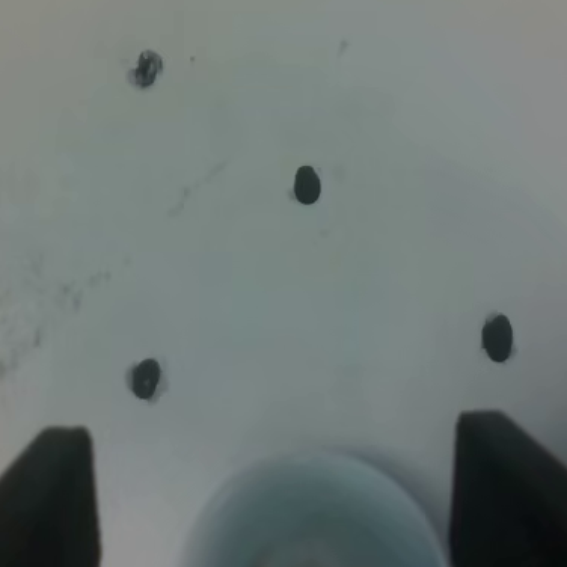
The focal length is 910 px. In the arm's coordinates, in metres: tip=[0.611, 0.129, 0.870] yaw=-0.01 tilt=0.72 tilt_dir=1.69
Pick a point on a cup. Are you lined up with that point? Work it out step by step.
Cup: pixel (315, 530)
Spot straight below the gripper: (295, 498)
Error right in the picture ~ 0.004 m
Error up in the picture ~ -0.007 m
Picture right, in the arm's axes = (cos(yaw), sin(yaw)) = (cos(-0.01), sin(-0.01)) = (1.000, -0.010)
Picture up, in the arm's axes = (-sin(yaw), cos(yaw)) = (0.010, 1.000)
Move = error right * picture right + error up * picture up = 0.004 * (1.000, -0.010) + (-0.007) * (0.010, 1.000) = (0.004, -0.007) m
New position = tip + move = (0.611, 0.129) + (0.004, -0.007) = (0.615, 0.122) m
Length of the move = sqrt(0.004**2 + (-0.007)**2) = 0.008 m
Lined up (within 0.02 m)? 0.008 < 0.02, so yes
